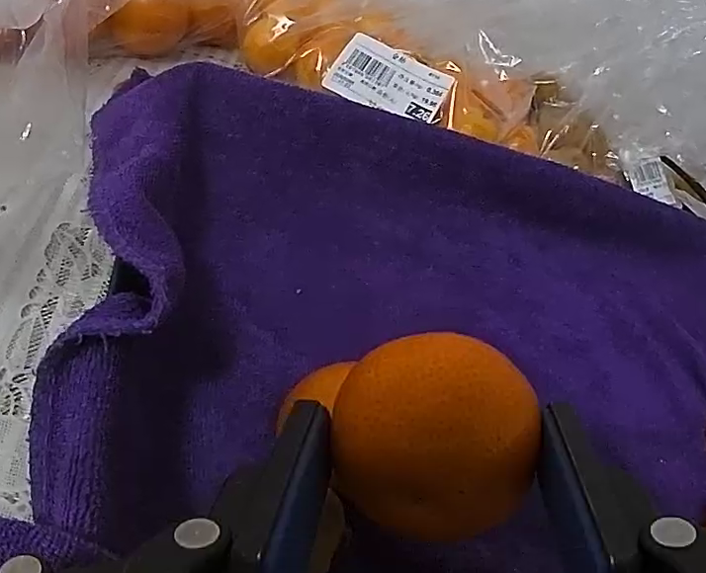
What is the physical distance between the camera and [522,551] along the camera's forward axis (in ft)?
0.523

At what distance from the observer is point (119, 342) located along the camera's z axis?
0.408ft

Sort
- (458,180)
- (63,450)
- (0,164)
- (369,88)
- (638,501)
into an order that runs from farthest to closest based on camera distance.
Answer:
1. (369,88)
2. (458,180)
3. (0,164)
4. (63,450)
5. (638,501)

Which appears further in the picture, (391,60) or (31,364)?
(391,60)

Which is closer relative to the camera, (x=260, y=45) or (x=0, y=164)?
(x=0, y=164)

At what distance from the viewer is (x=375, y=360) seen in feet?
0.382

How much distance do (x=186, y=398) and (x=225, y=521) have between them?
0.247 feet

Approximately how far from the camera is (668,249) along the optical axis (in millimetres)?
289

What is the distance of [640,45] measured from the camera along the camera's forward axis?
1.093 ft

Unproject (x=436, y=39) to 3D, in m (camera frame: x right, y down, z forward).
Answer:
(0.042, -0.132, 0.304)

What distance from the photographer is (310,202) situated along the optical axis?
0.227 metres

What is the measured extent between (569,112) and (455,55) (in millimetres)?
76

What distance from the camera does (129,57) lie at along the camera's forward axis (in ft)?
0.885

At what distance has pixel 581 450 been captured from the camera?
9.7cm

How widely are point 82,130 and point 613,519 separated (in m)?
0.225

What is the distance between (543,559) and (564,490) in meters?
0.084

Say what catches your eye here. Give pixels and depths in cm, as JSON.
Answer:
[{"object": "purple towel", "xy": [395, 250], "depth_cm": 23.2}]

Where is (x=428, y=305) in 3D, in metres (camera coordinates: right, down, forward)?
(0.027, 0.007, 0.217)
